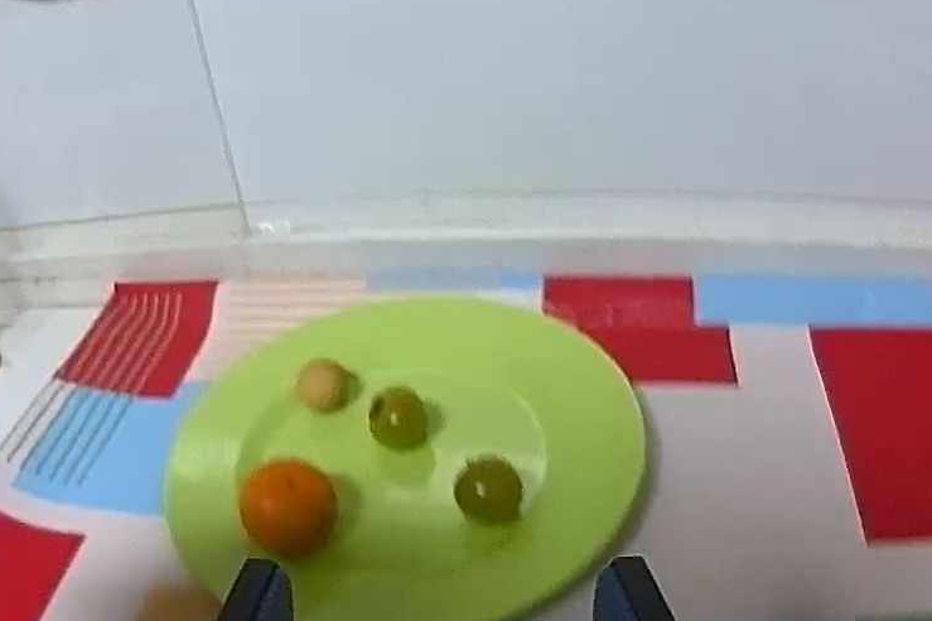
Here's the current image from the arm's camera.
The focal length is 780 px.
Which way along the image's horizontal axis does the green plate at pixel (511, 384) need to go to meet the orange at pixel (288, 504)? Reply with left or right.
left
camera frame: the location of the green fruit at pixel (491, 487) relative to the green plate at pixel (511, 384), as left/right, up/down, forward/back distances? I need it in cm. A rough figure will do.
left: 1 centimetre; down: 4 centimetres; back: 8 centimetres
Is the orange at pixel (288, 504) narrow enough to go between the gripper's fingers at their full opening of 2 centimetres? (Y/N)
N
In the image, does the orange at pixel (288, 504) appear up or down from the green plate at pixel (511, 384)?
down
